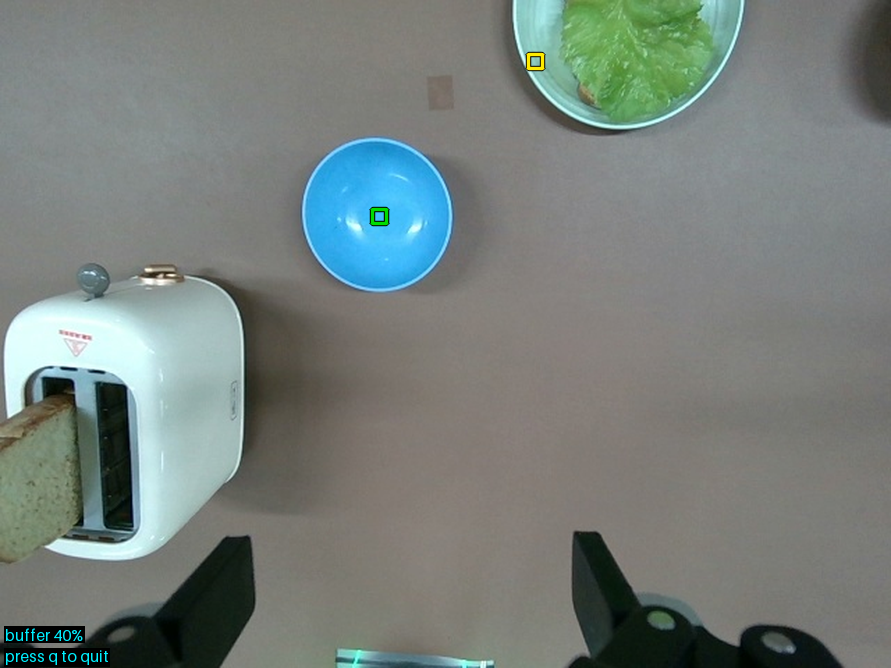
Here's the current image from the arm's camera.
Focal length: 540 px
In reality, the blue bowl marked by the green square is 13.5 centimeters wide.
